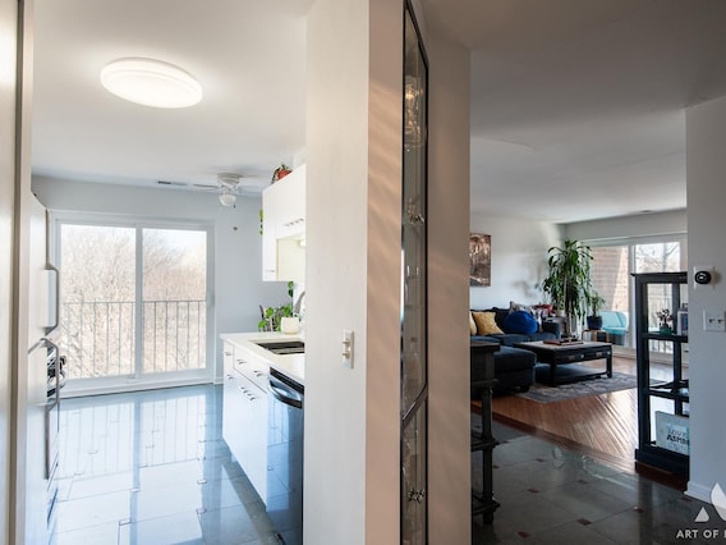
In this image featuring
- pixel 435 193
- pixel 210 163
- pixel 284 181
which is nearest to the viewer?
pixel 435 193

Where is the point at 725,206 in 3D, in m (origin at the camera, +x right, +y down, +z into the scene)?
(2.15, -0.39, 2.57)

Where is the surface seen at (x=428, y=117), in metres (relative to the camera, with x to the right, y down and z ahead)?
(0.29, -0.68, 1.90)

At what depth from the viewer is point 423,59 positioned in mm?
1778

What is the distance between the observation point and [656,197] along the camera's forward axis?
5.95m

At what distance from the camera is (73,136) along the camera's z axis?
11.3 ft

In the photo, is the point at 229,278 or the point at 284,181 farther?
the point at 229,278

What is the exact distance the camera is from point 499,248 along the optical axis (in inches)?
314

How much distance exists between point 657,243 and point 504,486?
21.3ft

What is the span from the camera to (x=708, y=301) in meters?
2.62

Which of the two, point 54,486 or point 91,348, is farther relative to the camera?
point 91,348

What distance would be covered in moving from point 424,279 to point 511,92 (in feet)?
4.87

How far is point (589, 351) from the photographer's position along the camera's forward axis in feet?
19.4

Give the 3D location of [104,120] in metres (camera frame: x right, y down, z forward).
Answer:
(-1.88, -1.10, 3.13)

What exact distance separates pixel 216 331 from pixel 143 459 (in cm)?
251

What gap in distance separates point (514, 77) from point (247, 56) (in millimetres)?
1452

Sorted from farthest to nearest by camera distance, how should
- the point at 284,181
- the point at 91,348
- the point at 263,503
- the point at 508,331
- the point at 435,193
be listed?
the point at 508,331 > the point at 91,348 > the point at 284,181 > the point at 263,503 > the point at 435,193

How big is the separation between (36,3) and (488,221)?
7121mm

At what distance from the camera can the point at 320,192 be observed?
67.4 inches

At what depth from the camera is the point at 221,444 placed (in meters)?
3.54

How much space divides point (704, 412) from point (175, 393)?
4978 millimetres

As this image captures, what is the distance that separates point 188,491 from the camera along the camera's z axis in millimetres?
2737
